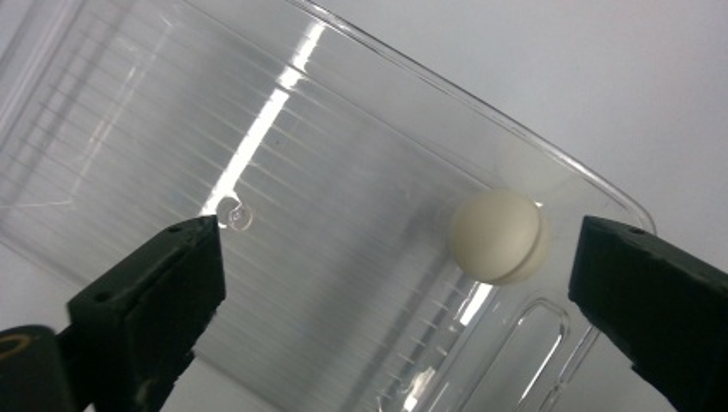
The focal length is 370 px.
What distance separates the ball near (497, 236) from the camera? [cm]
about 13.5 cm
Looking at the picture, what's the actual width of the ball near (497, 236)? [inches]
about 1.4 in
